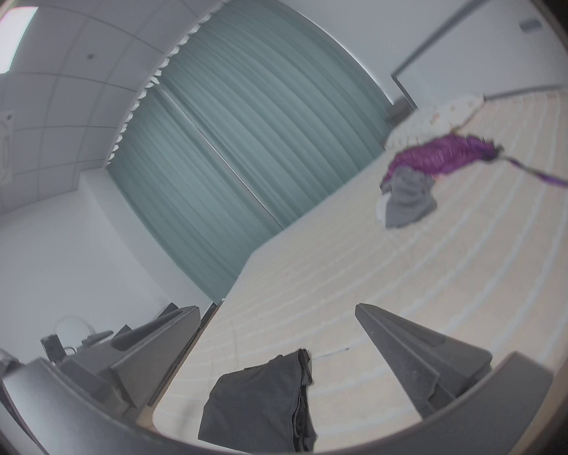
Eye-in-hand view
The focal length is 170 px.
> Which is farther out, the surface at (238, 253) or the surface at (261, 96)?
the surface at (238, 253)
> What's the range from the camera to the surface at (267, 66)? Write numbers in words.
one hundred twenty-eight centimetres
> I'd like the distance from the camera to the surface at (209, 233). Write numbers in words.
one hundred ninety-nine centimetres
> What's the camera's distance to the surface at (301, 370)? Write numbers in words.
twenty-nine centimetres
> What distance is there between the surface at (267, 66) and the surface at (251, 230)? Write numbers in words.
one hundred seventy-four centimetres
> For the surface at (251, 230) and the surface at (389, 185), which is farther from the camera?
the surface at (251, 230)
> Distance, the surface at (261, 96) to the surface at (301, 370)? Write numbers in words.
one hundred ninety-three centimetres
> Between the surface at (238, 253) and the surface at (209, 233), what's the distance? Write numbers in words.
forty-three centimetres
